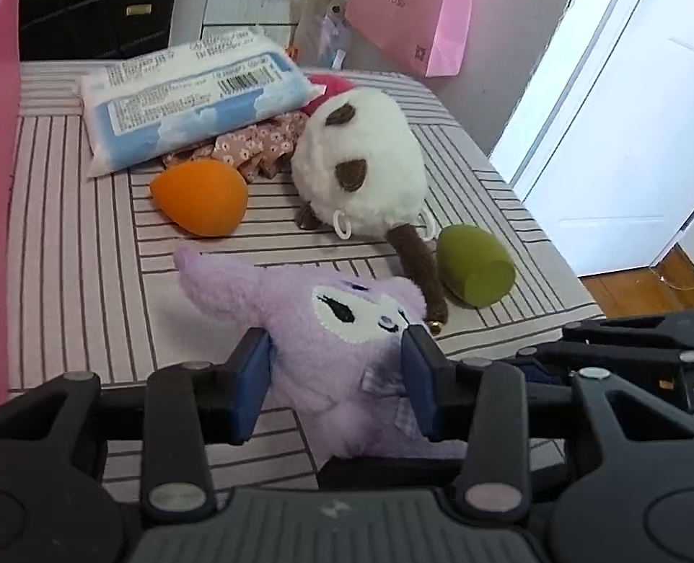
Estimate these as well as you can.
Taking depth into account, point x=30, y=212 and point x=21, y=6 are 67.6 centimetres apart.
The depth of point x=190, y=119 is 28.8 centimetres.
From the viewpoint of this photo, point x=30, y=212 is 25.4 centimetres away.
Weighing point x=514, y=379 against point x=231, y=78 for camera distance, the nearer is point x=514, y=379.
